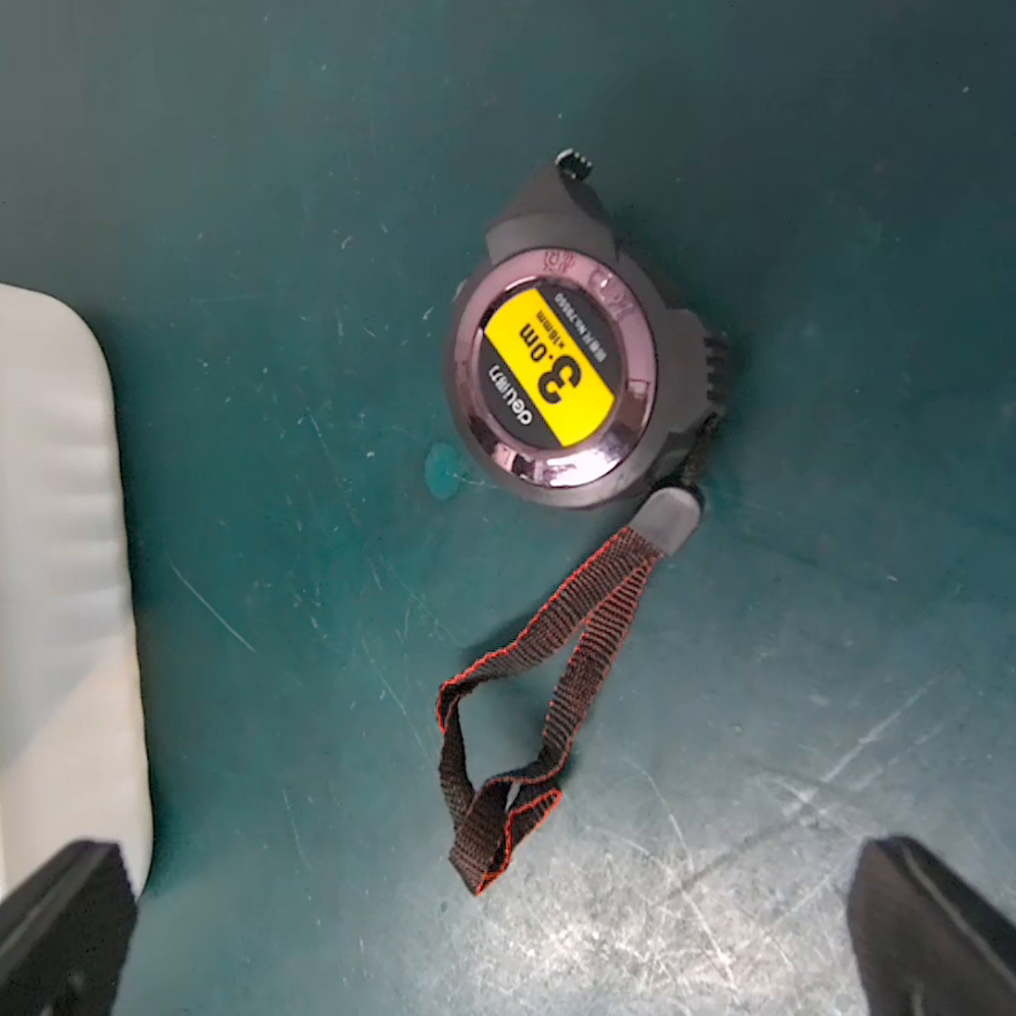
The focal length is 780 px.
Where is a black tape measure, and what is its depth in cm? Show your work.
Position in the image: (582, 370)
Edge pixels: (487, 253), (660, 479)
Size in the image = √((660 - 487)² + (479 - 253)²) = 285 px
Physical size ≈ 6.2 cm
Distance = focal length · physical size / size in the image = 780 · 6.2 / 285 = 17.0 cm
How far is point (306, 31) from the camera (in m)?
0.25
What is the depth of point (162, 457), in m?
0.28
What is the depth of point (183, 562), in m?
0.28
